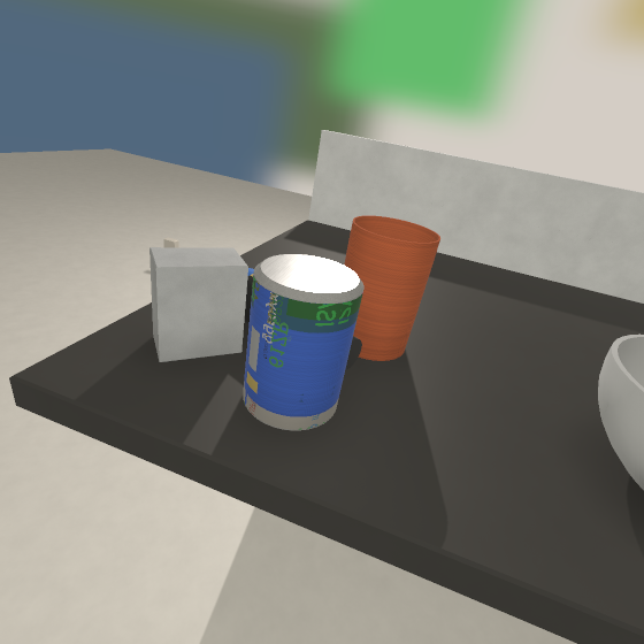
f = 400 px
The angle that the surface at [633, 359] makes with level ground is 79 degrees.
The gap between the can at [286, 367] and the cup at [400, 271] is 0.060 m.
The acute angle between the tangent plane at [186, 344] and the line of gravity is 0 degrees.
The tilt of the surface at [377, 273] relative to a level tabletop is 89 degrees.
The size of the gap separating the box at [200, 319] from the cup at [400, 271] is 0.096 m.
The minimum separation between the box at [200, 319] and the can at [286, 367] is 0.038 m.
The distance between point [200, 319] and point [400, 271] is 0.173 m.
